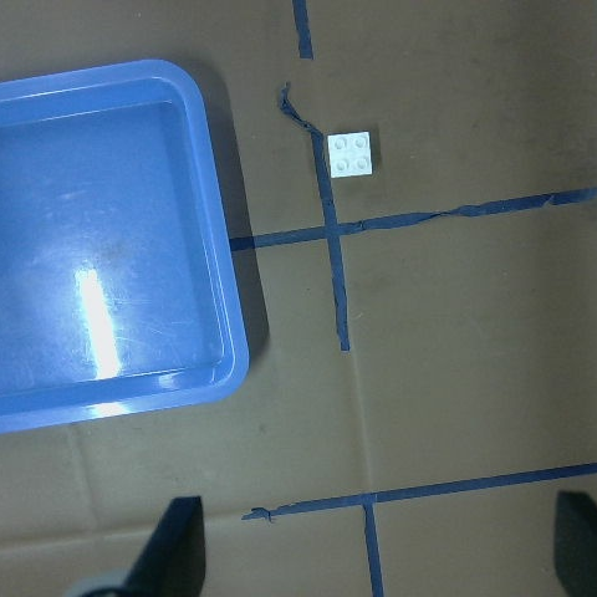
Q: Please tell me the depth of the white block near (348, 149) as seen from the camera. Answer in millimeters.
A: about 440 mm
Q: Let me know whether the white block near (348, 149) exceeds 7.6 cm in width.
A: no
